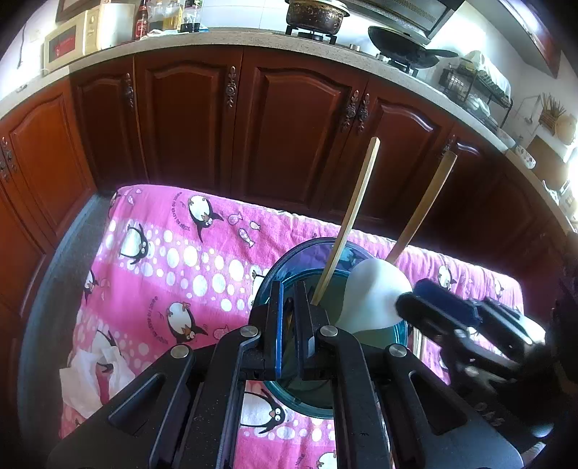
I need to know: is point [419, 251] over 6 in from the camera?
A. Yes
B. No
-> A. Yes
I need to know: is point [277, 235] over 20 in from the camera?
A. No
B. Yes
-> A. No
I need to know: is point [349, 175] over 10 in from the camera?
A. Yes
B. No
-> A. Yes
